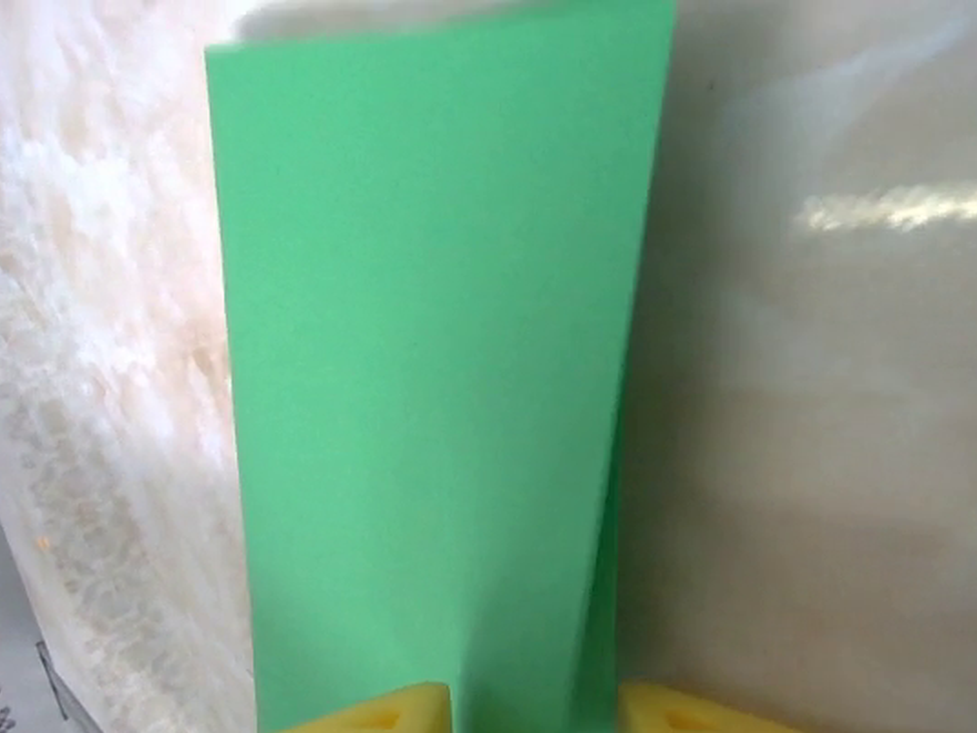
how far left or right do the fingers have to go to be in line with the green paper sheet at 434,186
Left by 1.2 centimetres.
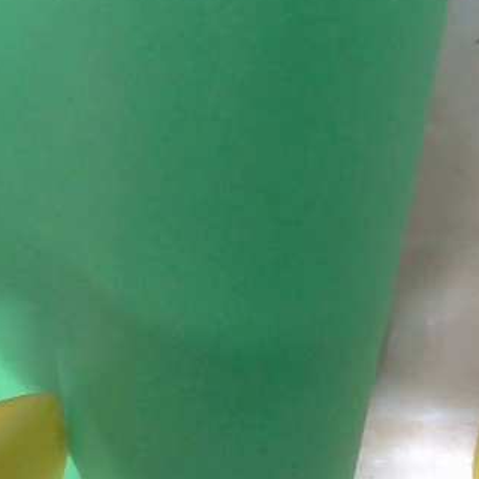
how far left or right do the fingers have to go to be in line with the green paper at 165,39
Left by 1.3 centimetres.
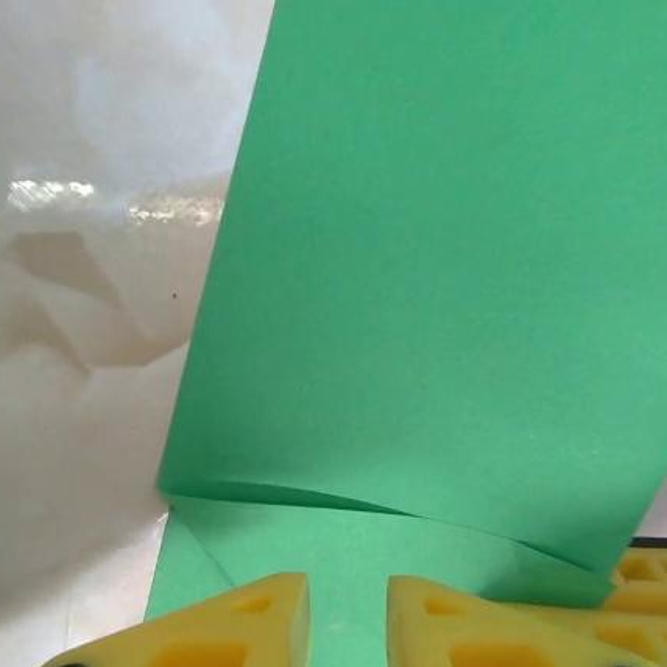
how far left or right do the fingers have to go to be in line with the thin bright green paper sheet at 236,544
Left by 2.1 centimetres.
